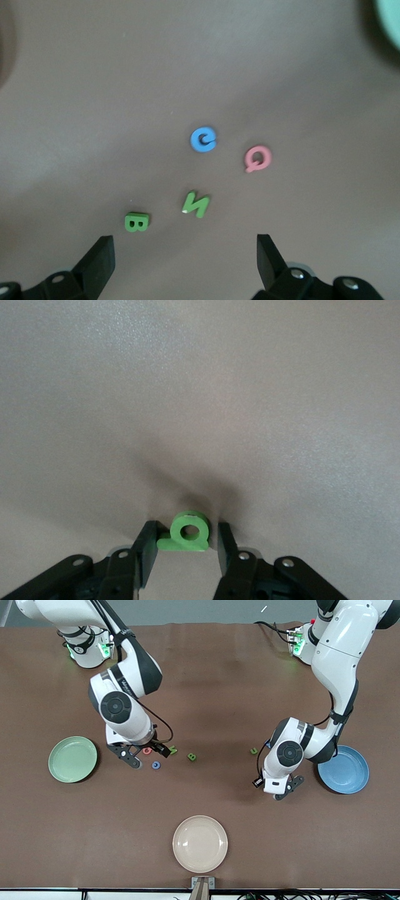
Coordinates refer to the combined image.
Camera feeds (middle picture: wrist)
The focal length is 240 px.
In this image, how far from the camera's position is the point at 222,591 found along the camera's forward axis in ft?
0.28

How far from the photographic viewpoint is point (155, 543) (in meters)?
0.15

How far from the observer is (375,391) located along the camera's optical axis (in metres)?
0.13

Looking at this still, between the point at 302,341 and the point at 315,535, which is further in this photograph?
the point at 315,535

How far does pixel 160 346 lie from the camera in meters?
0.13

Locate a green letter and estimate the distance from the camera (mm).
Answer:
(186, 532), 154 mm

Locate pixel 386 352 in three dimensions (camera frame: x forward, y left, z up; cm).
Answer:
(12.9, -9.9, 5.4)

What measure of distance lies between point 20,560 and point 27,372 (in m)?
0.12

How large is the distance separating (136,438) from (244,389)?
6.9 centimetres

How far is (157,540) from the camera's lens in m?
0.15

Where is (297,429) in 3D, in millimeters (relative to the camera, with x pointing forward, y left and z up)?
(139, -55, 13)

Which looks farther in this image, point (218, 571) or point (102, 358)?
point (218, 571)

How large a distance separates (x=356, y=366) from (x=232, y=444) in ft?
0.26

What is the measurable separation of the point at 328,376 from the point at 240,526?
10.2 cm

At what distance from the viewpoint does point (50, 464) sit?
150mm

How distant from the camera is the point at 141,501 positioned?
0.498ft

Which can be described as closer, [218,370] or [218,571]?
[218,370]

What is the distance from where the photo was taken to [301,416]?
0.451 feet
